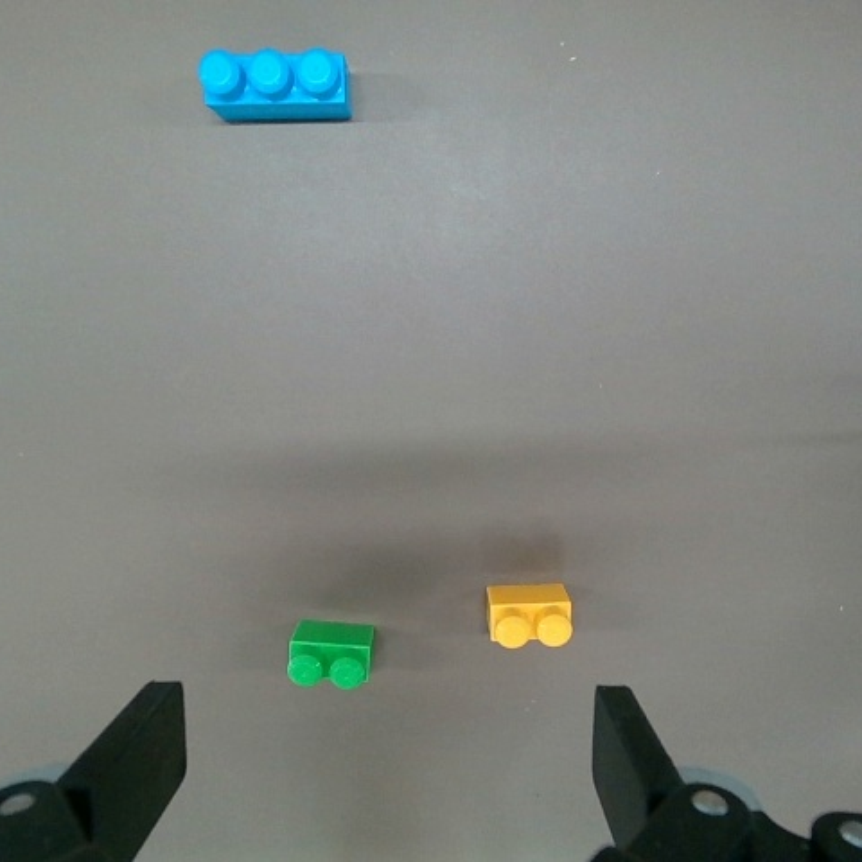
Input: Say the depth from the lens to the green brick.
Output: Estimated at 53.3 centimeters.
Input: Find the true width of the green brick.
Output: It measures about 4.5 centimeters.
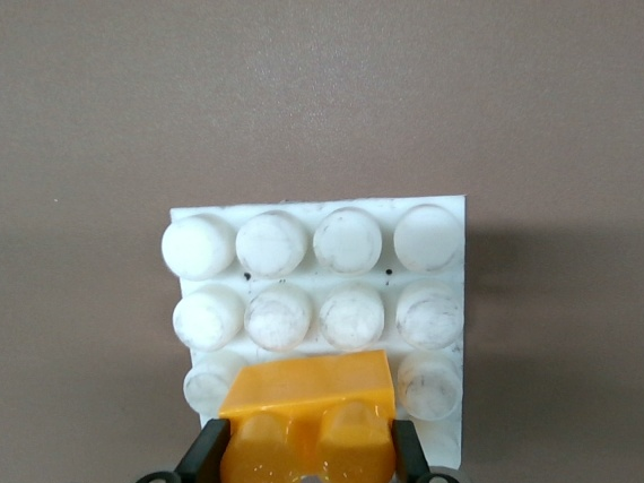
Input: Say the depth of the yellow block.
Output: Estimated at 15.5 centimeters.
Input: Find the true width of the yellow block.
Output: It measures about 5.5 centimeters.
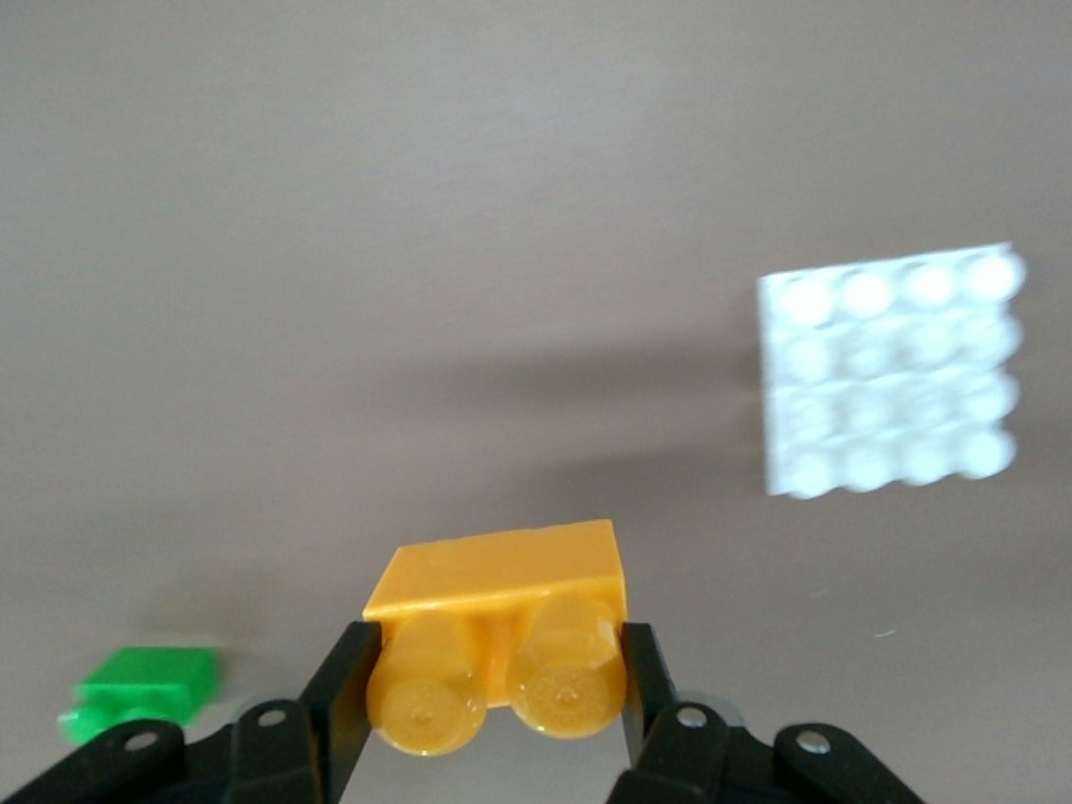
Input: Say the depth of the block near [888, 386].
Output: Estimated at 35.5 centimeters.
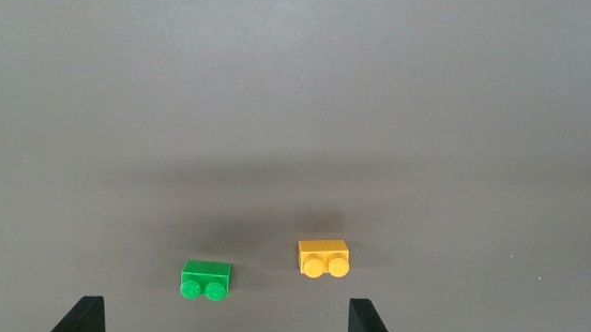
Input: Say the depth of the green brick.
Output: Estimated at 53.6 centimeters.
